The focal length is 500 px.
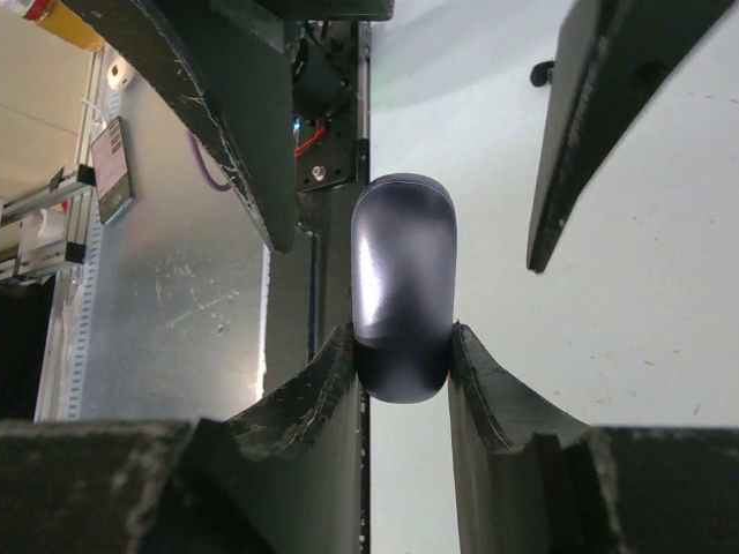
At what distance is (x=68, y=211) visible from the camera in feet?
2.686

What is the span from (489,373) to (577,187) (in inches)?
2.45

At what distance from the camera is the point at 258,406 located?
88 millimetres

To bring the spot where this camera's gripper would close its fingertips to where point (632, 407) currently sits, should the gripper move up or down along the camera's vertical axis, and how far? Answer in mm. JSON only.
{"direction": "down", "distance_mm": 67}

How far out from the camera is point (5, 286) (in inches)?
36.32

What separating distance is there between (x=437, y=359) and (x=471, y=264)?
27.7 cm

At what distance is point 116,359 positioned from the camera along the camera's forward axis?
657 mm

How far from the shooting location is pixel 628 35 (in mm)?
93

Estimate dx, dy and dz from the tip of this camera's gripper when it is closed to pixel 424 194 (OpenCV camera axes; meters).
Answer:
(0.002, -0.038, -0.030)

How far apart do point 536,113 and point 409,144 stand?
11.8cm

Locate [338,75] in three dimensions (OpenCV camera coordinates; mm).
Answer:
(-29, -198, 493)

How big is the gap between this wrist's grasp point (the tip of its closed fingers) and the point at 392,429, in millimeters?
278

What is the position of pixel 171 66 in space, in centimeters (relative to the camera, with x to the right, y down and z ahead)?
(-4.8, -5.2, 12.5)

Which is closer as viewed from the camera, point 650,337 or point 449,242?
point 449,242

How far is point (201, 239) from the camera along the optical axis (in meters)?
0.600

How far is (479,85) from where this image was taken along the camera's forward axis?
1.378 ft

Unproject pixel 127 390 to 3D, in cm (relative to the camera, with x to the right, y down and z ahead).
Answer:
(-29.3, 13.9, 62.7)

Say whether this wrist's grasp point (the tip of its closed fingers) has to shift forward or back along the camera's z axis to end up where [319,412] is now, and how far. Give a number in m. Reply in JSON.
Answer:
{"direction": "back", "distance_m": 0.066}

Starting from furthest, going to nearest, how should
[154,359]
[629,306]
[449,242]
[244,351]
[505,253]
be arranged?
1. [154,359]
2. [244,351]
3. [505,253]
4. [629,306]
5. [449,242]

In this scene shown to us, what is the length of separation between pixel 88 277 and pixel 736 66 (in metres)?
0.786

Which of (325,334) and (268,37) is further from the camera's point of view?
(325,334)

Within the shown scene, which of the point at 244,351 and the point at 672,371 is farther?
the point at 244,351

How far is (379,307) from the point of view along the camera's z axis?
4.68 inches

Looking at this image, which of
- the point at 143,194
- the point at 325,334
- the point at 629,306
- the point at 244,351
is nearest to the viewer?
the point at 629,306

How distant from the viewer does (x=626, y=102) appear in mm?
107

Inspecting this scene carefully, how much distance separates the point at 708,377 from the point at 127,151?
76.0 centimetres

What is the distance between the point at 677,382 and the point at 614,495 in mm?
316
